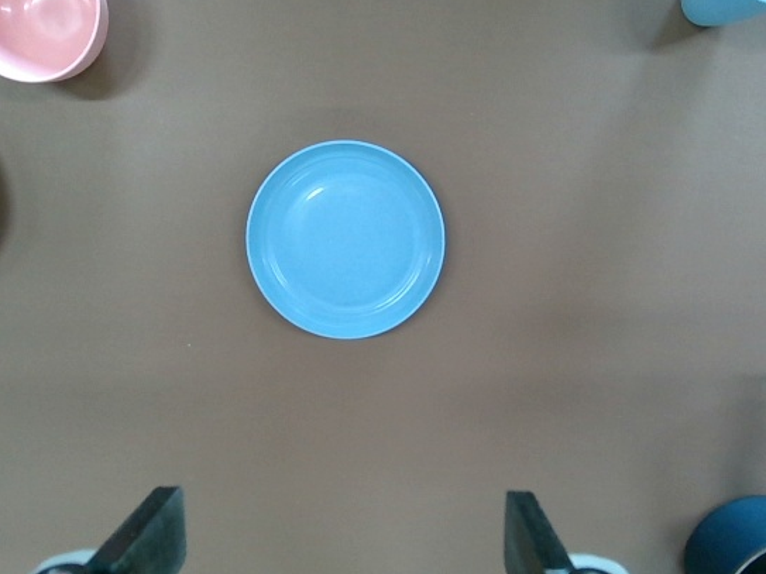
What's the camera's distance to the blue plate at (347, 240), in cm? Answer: 57 cm
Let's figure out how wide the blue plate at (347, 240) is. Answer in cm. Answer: 20 cm
